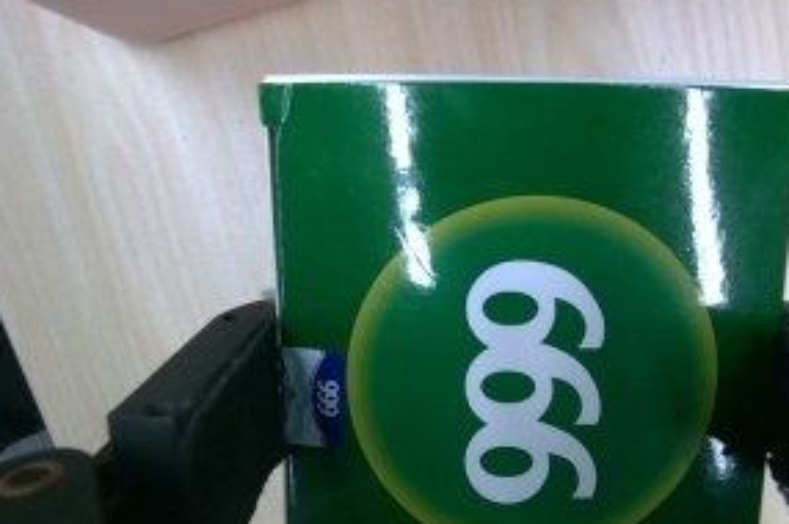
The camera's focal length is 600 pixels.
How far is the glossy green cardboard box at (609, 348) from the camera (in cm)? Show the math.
Real span ≈ 6.4 cm
Edges: (321, 348), (768, 348)
Apparent span = 768 − 321 = 447 px
Distance = focal length × real span / apparent span = 600 × 6.4 / 447 = 8.6 cm
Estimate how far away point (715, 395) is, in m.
0.086
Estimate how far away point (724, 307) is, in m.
0.084
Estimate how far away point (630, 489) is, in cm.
8.8
